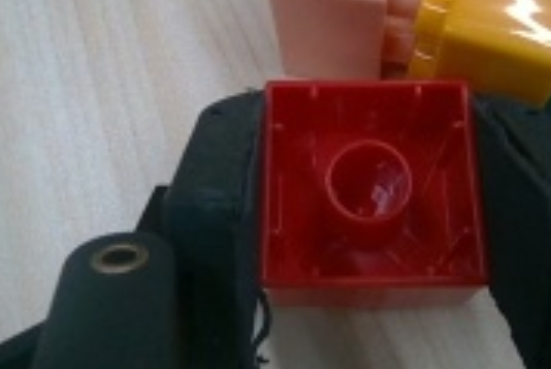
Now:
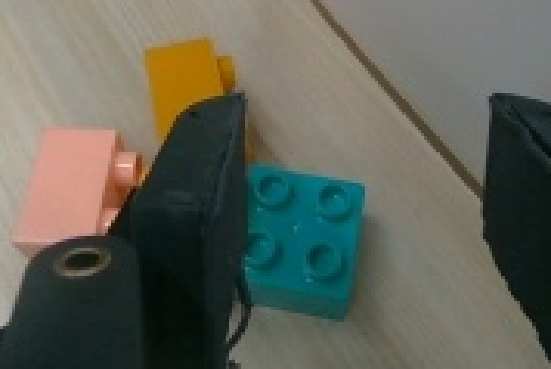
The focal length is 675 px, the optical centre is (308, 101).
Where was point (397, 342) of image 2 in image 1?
out of view
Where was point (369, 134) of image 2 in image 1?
out of view
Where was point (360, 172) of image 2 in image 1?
out of view
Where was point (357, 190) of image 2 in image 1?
out of view
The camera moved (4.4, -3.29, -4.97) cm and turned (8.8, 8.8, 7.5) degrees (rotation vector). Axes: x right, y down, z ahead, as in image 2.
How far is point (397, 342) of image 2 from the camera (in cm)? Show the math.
In image 1: out of view, so can't triangulate
Depth ~ 17.3 cm
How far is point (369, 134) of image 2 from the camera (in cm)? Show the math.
In image 1: out of view, so can't triangulate
Depth ~ 20.7 cm
